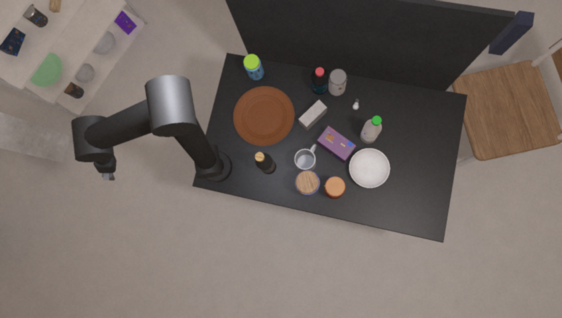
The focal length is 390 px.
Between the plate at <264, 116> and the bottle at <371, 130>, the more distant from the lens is the plate.
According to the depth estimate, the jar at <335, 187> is 4.4 ft from the camera.
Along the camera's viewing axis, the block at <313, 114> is 4.7 ft out.
